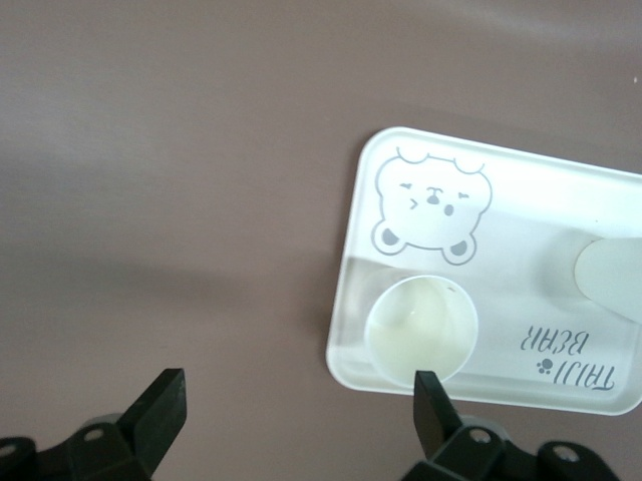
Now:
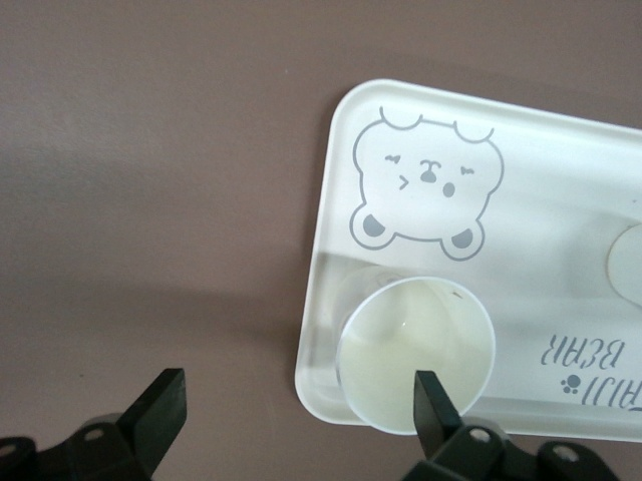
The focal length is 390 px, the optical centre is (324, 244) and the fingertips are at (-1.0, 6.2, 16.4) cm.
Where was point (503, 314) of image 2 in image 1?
[489, 307]
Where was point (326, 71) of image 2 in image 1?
[357, 119]
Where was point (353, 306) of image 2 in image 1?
[374, 298]
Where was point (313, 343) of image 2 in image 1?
[341, 327]
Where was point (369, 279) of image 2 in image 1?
[386, 277]
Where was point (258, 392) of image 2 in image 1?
[297, 365]
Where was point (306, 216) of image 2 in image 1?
[338, 228]
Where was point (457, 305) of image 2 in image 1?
[452, 297]
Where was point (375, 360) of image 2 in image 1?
[389, 341]
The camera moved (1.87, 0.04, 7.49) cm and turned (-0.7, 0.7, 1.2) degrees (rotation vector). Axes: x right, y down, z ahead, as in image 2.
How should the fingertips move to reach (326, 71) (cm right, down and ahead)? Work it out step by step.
Match in image 1: (357, 119)
Lens distortion: small
Corrected for the turn = (357, 119) rotated by (0.7, -0.7, -1.2) degrees = (350, 113)
Parallax in y = 113 - 71 = 42 px
Pixels from centre = 113 - 244 = -131 px
Depth = (focal length * move down - pixels from centre * move ahead) / parallax = (390 * 0.04 - (-131) * 7.49) / 42 = (15.6 - (-981.19)) / 42 = 996.79 / 42 = 23.7 cm
Right of the camera = (x - centre x) * depth / focal length = (326 - 324) * 23.7 / 390 = 0.1 cm
Down from the camera = (y - centre y) * depth / focal length = (71 - 244) * 23.7 / 390 = -10.5 cm
From the fingertips = (right, down, depth) - fingertips = (0.1, -10.5, 23.7) - (-1.0, 6.2, 16.4) = (1.1, -16.7, 7.3) cm
If I closed now, would that point be between the fingertips? no
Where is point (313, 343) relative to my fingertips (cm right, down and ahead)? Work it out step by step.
Match in image 1: (341, 327)
Lens distortion: small
Corrected for the turn = (341, 327) rotated by (0.7, -0.7, -1.2) degrees = (338, 322)
Parallax in x = 338 - 313 = 25 px
Pixels from centre = 338 - 324 = 14 px
Depth = (focal length * move right - pixels from centre * move ahead) / parallax = (390 * 1.87 - 14 * 7.49) / 25 = (729.3 - 104.86) / 25 = 624.44 / 25 = 25.0 cm
Right of the camera = (x - centre x) * depth / focal length = (313 - 324) * 25.0 / 390 = -0.7 cm
Down from the camera = (y - centre y) * depth / focal length = (343 - 244) * 25.0 / 390 = 6.3 cm
From the fingertips = (right, down, depth) - fingertips = (-0.7, 6.3, 25.0) - (-1.0, 6.2, 16.4) = (0.3, 0.1, 8.6) cm
If I closed now, would that point be between the fingertips? no
